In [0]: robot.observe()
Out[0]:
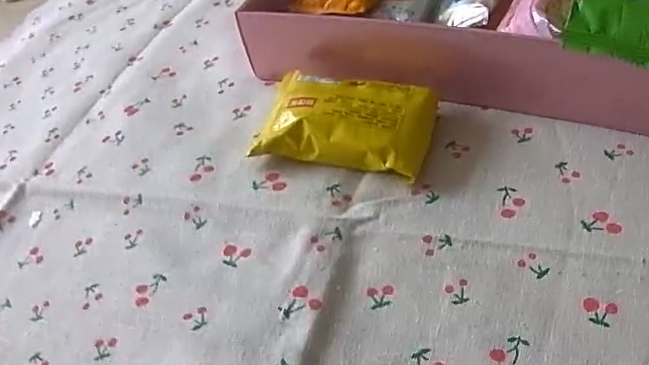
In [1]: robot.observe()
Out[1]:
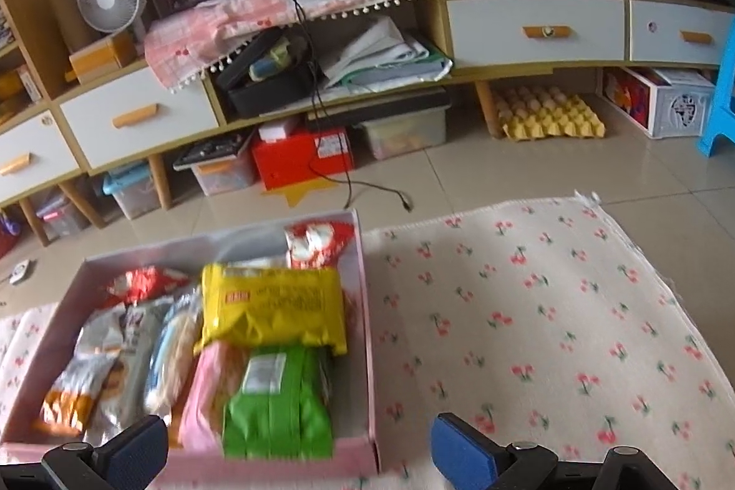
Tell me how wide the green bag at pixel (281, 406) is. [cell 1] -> Around 5.0 centimeters.
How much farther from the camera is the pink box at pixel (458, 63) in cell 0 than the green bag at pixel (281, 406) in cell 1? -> 7.0 centimeters.
